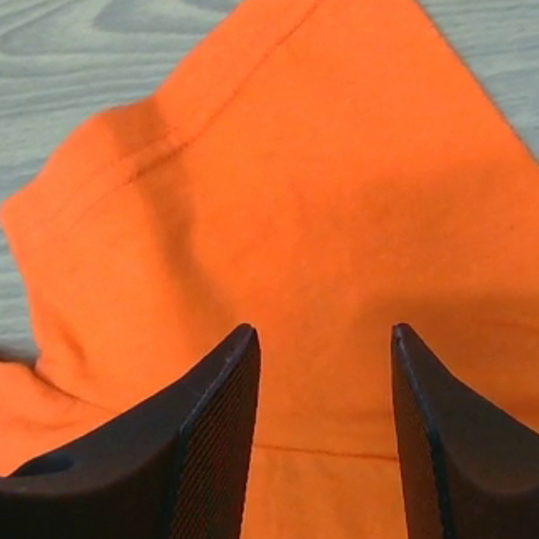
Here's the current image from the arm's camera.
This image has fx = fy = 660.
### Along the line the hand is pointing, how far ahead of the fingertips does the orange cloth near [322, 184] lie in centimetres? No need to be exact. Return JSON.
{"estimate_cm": 6}

